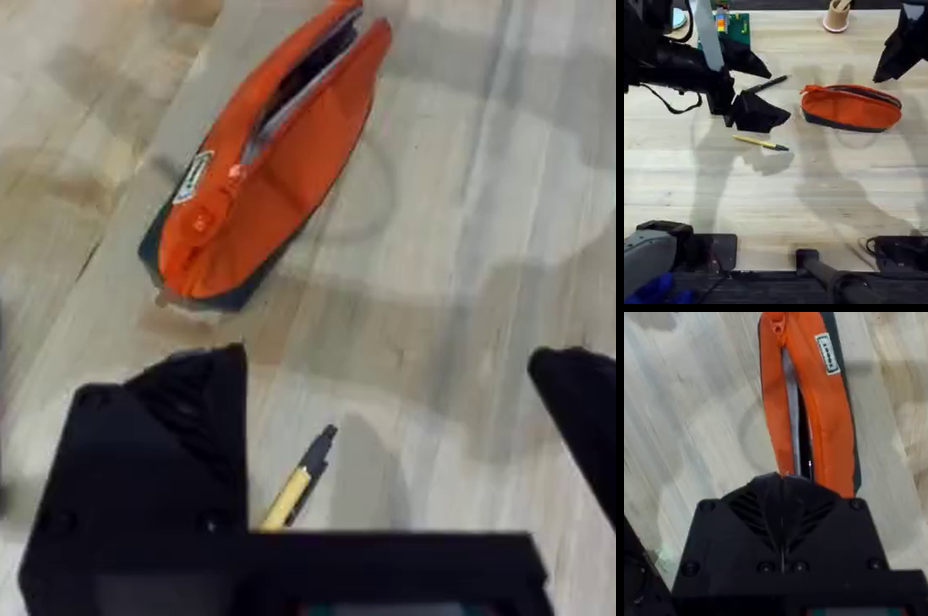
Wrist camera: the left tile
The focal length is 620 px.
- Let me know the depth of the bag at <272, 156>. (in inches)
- Around 13.5 inches.
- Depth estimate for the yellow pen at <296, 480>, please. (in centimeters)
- The yellow pen at <296, 480> sits about 36.2 centimeters away.
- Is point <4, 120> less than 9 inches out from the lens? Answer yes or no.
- No
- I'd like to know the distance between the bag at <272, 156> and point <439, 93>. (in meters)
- roughly 0.229 meters
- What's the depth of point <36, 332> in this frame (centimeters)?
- It's about 35.7 centimeters away.
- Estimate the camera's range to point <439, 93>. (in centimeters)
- Estimated at 51.5 centimeters.
